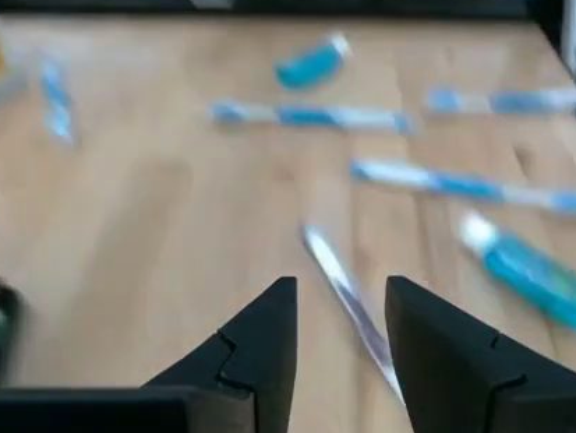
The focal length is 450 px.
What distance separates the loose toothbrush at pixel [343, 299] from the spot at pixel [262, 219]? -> I get 0.093 m.
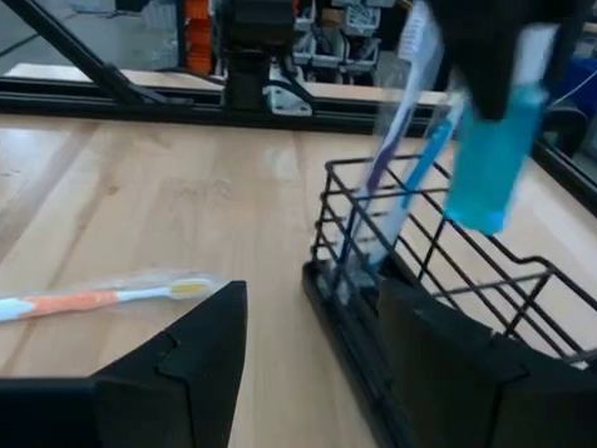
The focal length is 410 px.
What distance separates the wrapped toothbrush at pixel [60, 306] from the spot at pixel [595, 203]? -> I get 0.499 m.
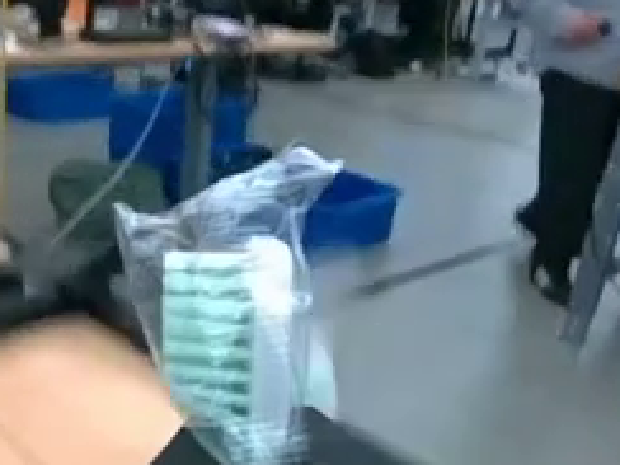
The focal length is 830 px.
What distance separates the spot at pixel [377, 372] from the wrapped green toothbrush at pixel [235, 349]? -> I get 2.284 m.
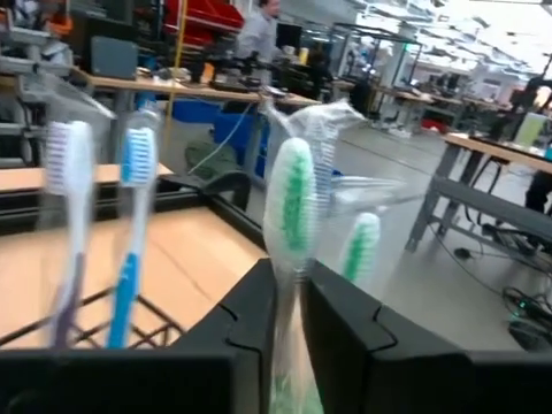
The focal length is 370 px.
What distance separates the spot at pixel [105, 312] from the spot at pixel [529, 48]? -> I get 5.770 m.
